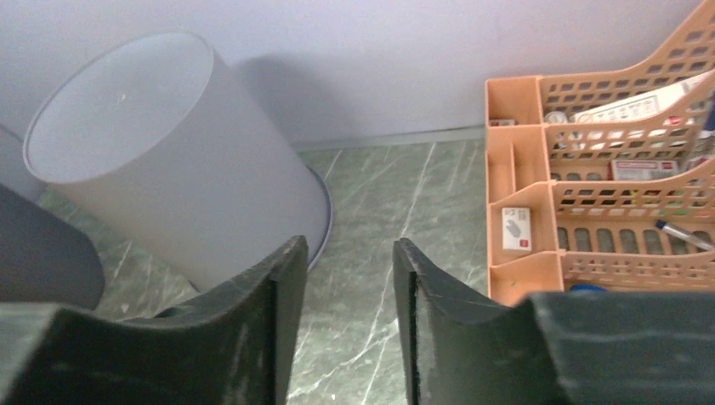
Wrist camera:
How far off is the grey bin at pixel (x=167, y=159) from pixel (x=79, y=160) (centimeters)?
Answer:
Best guess: 7.1 cm.
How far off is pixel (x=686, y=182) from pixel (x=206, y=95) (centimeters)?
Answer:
Best guess: 46.7 cm.
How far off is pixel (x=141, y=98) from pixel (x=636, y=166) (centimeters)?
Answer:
Best guess: 54.9 cm.
